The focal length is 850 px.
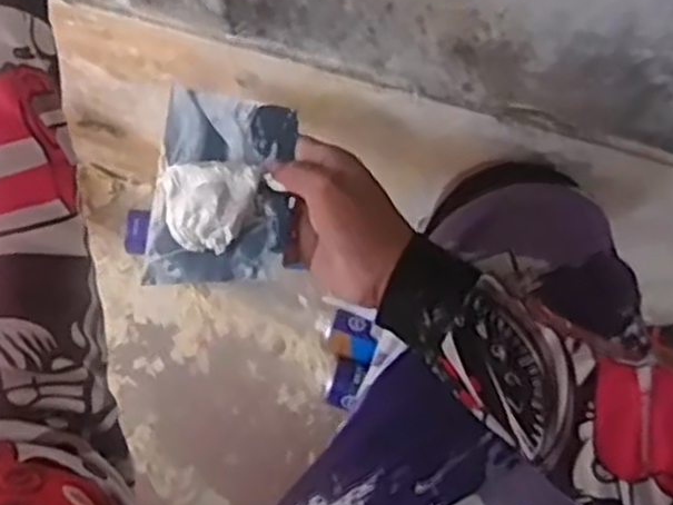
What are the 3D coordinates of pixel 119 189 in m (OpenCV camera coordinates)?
(-0.234, -0.067, 0.890)

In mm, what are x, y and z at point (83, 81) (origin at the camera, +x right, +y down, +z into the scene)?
(-222, -150, 716)

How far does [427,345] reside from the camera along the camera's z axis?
56.1 cm

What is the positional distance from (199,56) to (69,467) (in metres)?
0.401

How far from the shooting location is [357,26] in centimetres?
56.2

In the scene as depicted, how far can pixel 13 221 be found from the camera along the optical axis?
12.98 inches

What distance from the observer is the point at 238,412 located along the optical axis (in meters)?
0.852

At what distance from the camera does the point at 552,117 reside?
622 millimetres

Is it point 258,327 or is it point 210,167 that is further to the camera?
point 258,327

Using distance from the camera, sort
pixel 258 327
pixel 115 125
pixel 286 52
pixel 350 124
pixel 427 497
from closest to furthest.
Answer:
pixel 427 497
pixel 286 52
pixel 350 124
pixel 115 125
pixel 258 327

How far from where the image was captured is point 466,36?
549 mm

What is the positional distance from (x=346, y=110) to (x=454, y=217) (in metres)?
0.123

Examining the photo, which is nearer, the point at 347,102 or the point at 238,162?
the point at 238,162

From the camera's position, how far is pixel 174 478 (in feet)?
2.729

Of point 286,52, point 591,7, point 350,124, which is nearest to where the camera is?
point 591,7

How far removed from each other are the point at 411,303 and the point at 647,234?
0.306 m

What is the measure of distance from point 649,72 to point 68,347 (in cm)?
39.5

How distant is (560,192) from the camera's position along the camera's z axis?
25.02 inches

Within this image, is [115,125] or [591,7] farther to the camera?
[115,125]

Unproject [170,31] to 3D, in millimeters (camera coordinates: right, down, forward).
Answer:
(-123, -165, 614)

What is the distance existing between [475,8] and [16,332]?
1.107 feet

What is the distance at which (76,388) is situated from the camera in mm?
341

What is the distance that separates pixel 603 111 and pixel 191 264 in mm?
298
